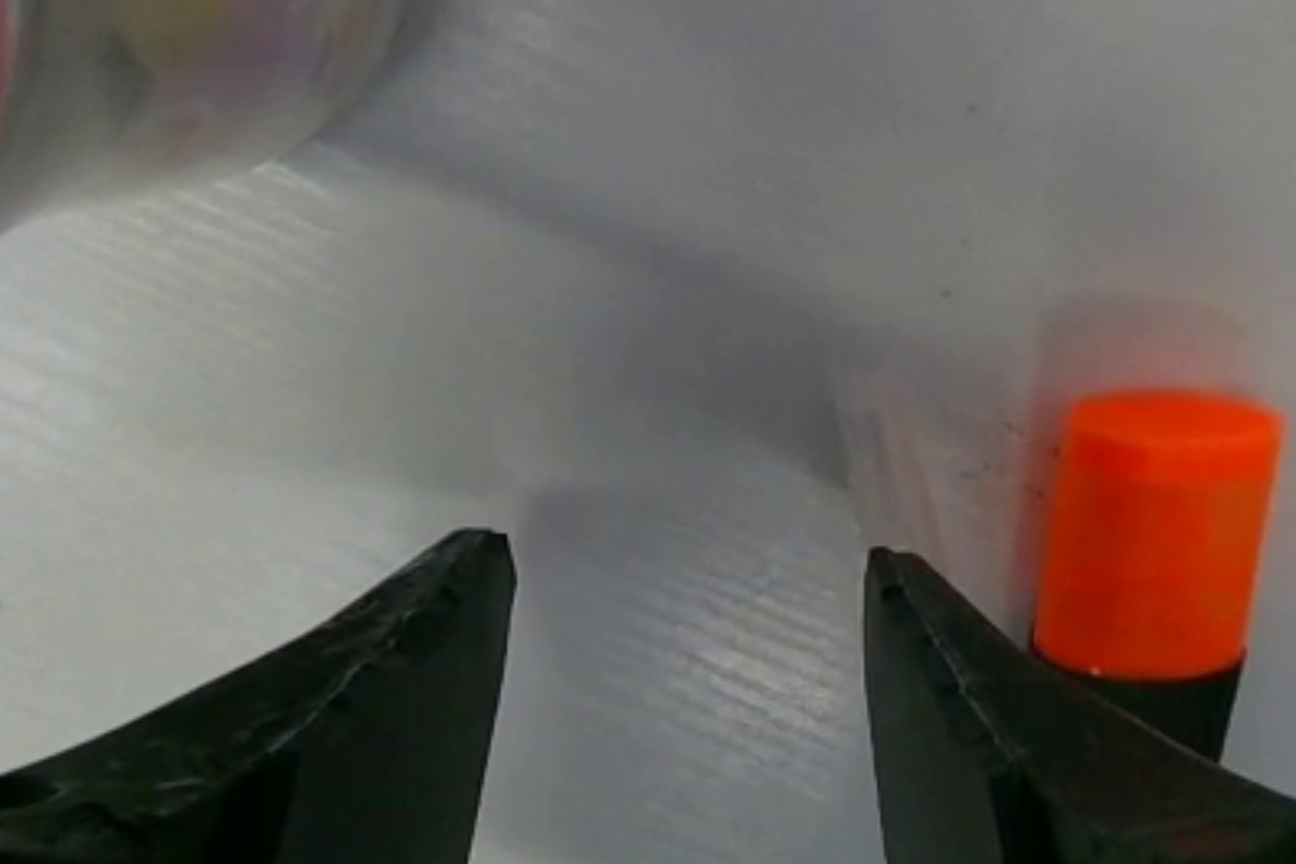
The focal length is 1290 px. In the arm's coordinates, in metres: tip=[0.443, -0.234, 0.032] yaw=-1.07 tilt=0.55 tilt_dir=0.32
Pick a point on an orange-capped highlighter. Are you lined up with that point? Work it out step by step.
Orange-capped highlighter: at (1163, 495)
Going straight down, the gripper lands at: (670, 520)
Offset right in the picture ≈ 0.057 m
Offset up in the picture ≈ 0.008 m
Picture right, in the arm's axes = (cos(yaw), sin(yaw)) = (cos(-1.07), sin(-1.07)) = (0.480, -0.877)
Picture up, in the arm's axes = (-sin(yaw), cos(yaw)) = (0.877, 0.480)
Move = offset right × picture right + offset up × picture up = 0.057 × (0.480, -0.877) + 0.008 × (0.877, 0.480) = (0.034, -0.046) m
Target = tip + move = (0.443, -0.234) + (0.034, -0.046) = (0.477, -0.280) m
Length of the move = √(0.034² + (-0.046)²) = 0.057 m
Lined up (within 0.02 m)? 0.057 ≥ 0.02, so no
